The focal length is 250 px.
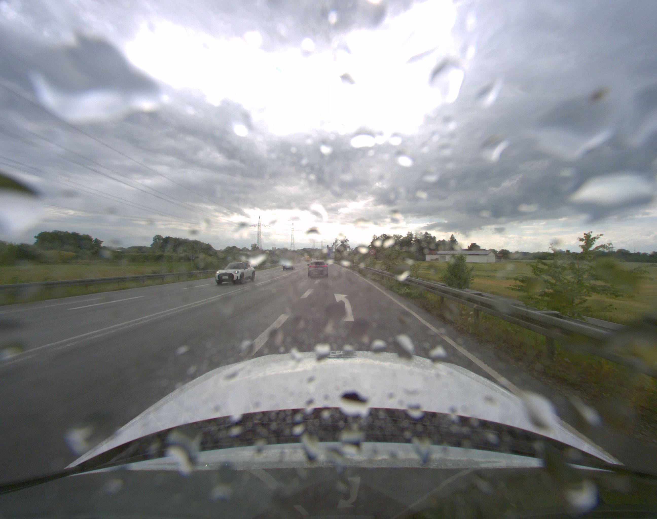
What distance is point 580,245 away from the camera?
498 inches

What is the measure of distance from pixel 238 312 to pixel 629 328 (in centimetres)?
2704

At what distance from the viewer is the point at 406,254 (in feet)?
144

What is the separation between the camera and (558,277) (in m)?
13.0

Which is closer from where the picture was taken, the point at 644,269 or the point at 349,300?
the point at 349,300

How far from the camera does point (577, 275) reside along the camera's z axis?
12.2 metres

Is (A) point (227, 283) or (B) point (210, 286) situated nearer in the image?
(B) point (210, 286)

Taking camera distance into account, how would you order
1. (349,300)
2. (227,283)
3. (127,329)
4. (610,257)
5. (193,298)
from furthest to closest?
(227,283) → (610,257) → (193,298) → (349,300) → (127,329)

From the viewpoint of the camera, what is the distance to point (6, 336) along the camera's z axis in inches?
203

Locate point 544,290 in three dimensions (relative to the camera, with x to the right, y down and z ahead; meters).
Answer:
(11.47, 1.75, 13.37)

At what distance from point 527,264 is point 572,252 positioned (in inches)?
98.9

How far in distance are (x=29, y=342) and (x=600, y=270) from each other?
2086cm

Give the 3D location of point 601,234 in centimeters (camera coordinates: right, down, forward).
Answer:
(1187, -105, 1086)

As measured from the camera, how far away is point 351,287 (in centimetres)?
1321

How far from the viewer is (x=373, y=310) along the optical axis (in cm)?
709

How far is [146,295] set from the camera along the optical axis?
11.6 m

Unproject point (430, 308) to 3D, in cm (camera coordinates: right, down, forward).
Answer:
(288, 148, 727)

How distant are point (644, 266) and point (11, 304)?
26.3 m

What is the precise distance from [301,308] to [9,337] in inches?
248

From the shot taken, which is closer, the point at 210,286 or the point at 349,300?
the point at 349,300

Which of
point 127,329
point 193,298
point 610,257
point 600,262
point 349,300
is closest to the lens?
point 127,329

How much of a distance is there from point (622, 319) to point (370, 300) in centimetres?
2529

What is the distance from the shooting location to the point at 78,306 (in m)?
8.94
